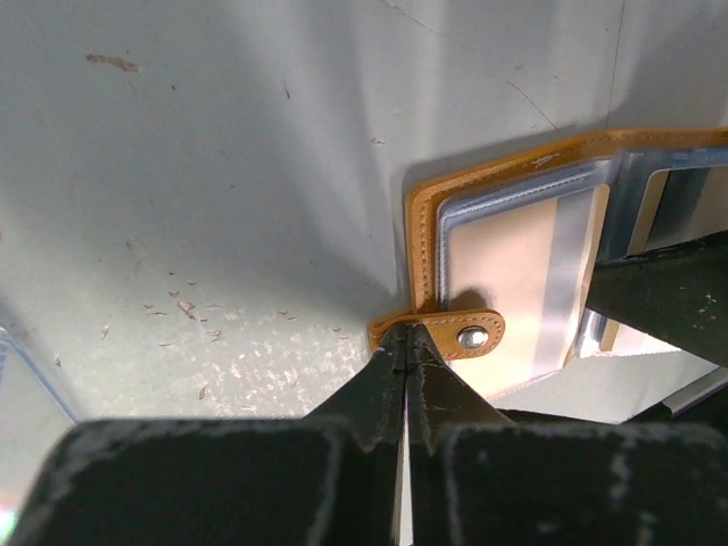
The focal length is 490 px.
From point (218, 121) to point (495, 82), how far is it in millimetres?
66

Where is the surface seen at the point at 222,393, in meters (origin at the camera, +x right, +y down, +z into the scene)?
(-0.039, 0.033, 0.139)

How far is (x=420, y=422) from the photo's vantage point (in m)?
0.077

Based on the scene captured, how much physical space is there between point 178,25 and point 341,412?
73 millimetres

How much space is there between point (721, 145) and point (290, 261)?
128 millimetres

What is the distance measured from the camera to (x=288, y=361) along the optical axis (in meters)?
0.143

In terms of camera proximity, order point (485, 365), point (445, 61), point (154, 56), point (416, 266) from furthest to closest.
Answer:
point (485, 365) → point (416, 266) → point (445, 61) → point (154, 56)

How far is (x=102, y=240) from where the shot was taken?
10.4 centimetres

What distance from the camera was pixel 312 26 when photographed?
0.096 m

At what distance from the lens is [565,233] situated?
0.146 metres

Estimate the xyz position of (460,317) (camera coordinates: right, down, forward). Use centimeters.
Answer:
(2.9, 1.4, 14.7)

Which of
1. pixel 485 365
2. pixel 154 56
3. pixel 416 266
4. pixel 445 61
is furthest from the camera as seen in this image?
pixel 485 365

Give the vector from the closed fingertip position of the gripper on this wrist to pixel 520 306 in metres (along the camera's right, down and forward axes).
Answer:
(0.039, -0.008, 0.009)

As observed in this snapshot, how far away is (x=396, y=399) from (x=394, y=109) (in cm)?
6.5

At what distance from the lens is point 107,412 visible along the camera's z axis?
0.127 meters

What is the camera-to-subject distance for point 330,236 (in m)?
0.125

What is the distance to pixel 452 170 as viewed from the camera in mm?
128

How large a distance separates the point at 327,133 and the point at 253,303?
46 millimetres

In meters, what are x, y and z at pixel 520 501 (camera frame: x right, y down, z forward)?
(0.010, 0.014, 0.030)

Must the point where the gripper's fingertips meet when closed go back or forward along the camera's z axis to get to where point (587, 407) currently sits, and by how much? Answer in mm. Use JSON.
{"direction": "forward", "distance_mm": 97}

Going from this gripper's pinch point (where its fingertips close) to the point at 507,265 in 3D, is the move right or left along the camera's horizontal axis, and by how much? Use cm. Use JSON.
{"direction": "right", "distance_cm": 3.1}

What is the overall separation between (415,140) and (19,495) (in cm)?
13.3

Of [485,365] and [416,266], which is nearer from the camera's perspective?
[416,266]

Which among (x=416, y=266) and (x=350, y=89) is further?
(x=416, y=266)

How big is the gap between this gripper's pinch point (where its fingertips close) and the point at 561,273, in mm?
55

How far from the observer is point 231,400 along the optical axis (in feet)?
0.468
